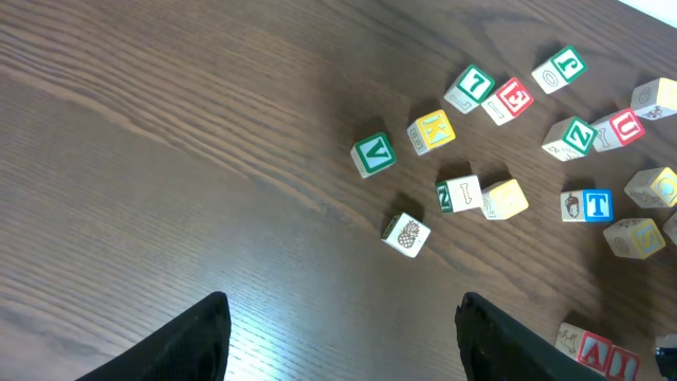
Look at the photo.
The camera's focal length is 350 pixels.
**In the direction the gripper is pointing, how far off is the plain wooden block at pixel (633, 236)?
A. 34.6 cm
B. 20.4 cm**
B. 20.4 cm

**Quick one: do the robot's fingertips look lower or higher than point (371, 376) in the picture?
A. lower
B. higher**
B. higher

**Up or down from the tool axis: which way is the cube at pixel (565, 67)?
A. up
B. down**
A. up

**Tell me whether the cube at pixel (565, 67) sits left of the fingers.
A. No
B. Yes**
A. No

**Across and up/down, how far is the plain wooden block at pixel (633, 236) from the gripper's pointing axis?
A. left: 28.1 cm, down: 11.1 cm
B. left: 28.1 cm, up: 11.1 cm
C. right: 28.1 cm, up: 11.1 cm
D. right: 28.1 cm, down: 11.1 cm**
D. right: 28.1 cm, down: 11.1 cm

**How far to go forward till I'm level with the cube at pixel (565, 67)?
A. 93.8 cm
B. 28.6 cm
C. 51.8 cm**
B. 28.6 cm

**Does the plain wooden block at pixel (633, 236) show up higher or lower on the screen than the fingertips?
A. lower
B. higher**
B. higher

